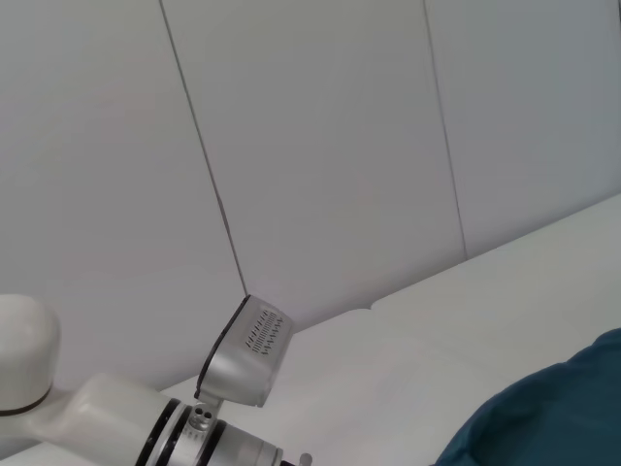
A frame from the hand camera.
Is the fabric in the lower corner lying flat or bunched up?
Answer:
Bunched up
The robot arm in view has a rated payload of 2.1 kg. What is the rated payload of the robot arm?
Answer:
The robot arm's rated payload is 2.1 kg.
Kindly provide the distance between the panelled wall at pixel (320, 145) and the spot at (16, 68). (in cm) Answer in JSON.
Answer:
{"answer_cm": 39.8}
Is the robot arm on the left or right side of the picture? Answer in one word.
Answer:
Left
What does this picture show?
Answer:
A white and silver robot arm and a dark blue piece of fabric are on or over a white surface, with a pale grey panelled wall behind.
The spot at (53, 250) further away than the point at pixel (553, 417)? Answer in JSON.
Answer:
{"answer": true}
